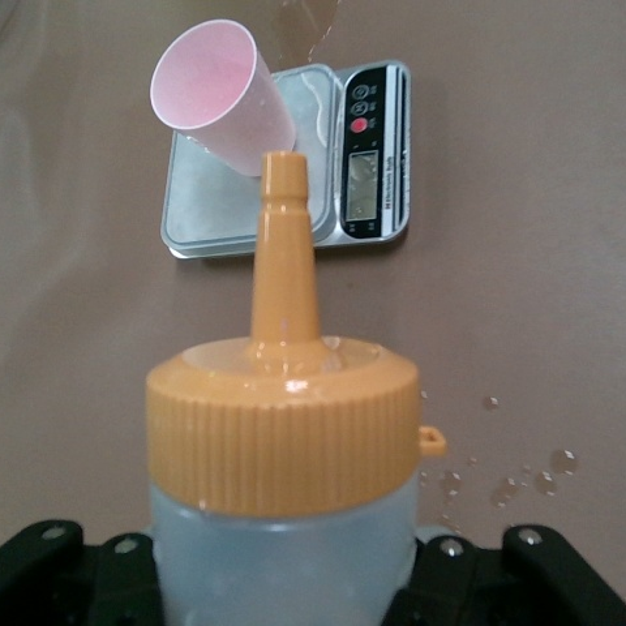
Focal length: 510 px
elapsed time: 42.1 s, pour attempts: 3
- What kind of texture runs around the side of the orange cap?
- Fine vertical ridges
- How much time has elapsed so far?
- 42.1 s
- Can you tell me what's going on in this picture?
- A gripper holds a squeeze bottle with an orange nozzle cap in front of a small digital scale with a pink cup on it, on a brownish surface dotted with water drops.
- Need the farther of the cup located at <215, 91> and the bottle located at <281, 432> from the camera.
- the cup
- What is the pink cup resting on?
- The digital scale
